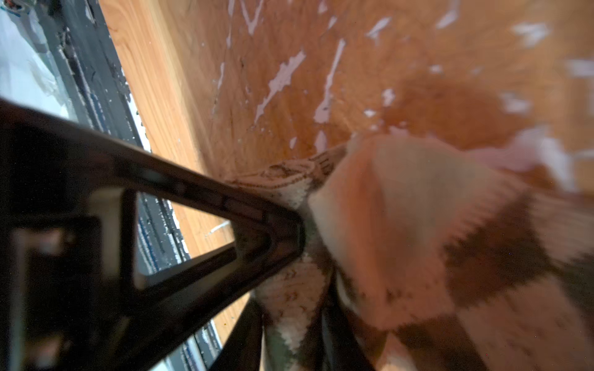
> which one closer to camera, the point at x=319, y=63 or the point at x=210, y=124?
point at x=319, y=63
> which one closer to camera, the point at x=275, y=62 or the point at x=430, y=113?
point at x=430, y=113
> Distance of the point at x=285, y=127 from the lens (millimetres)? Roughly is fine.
97
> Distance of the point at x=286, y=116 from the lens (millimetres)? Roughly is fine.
95
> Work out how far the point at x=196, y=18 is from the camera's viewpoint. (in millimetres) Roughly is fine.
110
